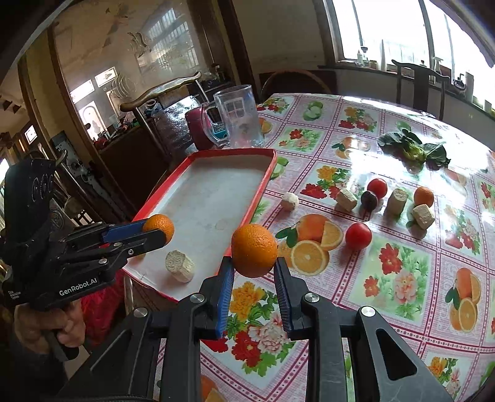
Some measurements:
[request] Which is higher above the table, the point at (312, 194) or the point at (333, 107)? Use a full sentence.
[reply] Of the point at (312, 194) and the point at (333, 107), the point at (333, 107) is higher.
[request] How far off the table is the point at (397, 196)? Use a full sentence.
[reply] The point at (397, 196) is 3.2 cm above the table.
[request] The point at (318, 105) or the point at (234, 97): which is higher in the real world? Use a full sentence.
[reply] The one that's higher is the point at (234, 97).
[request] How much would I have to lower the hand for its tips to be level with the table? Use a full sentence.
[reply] The tool tip's height over the table is 8.4 cm.
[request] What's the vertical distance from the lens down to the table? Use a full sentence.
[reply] The lens's height over the table is 20.1 cm.
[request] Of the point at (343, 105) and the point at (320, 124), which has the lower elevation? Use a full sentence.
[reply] Of the point at (343, 105) and the point at (320, 124), the point at (320, 124) is lower.
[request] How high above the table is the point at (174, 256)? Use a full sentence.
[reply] Measured up from the table, the point at (174, 256) is at 2.9 cm.
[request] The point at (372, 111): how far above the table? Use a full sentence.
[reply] Relative to the table, the height of the point at (372, 111) is 4.6 cm.
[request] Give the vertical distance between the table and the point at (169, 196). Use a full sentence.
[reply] The point at (169, 196) is 0.0 cm above the table.
